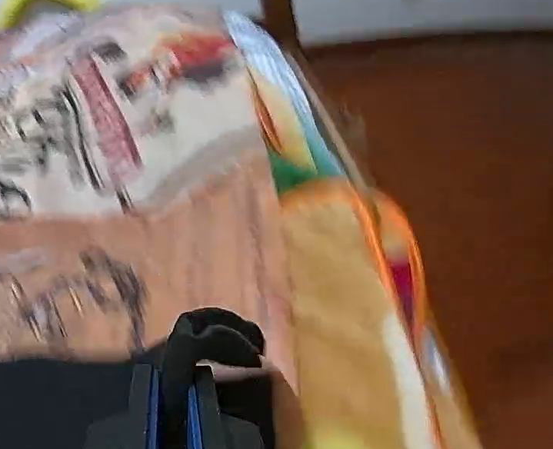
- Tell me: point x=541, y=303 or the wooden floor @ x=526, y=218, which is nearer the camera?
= point x=541, y=303
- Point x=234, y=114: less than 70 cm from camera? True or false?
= True
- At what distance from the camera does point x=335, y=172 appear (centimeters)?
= 40.6
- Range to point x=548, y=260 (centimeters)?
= 96.5
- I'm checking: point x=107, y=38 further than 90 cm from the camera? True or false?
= False
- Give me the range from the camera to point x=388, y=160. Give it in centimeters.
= 124.4
